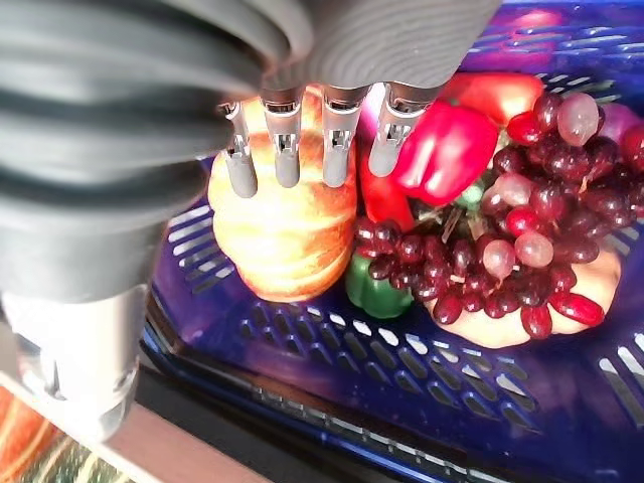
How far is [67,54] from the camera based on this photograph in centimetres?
4.1

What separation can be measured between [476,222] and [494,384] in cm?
15.4

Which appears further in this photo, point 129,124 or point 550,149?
point 550,149

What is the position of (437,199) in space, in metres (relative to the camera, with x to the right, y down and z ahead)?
(0.117, -0.050, 0.284)

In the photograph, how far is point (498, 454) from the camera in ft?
0.826

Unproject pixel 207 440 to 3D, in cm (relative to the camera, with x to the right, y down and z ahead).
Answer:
(-7.6, 14.2, 24.4)

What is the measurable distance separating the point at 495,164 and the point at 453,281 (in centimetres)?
10.9

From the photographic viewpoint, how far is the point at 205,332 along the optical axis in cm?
33.0

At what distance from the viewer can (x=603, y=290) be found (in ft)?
0.879

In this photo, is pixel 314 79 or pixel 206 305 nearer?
pixel 314 79

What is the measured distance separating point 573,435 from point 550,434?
15 mm

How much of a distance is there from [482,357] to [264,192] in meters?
0.271

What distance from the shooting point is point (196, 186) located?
0.065 meters

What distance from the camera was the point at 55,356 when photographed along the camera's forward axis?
0.080 metres

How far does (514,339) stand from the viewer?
1.006 ft

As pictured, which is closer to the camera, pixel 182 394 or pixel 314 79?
pixel 314 79

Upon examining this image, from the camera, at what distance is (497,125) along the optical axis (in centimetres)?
26.8

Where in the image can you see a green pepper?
[379, 293]
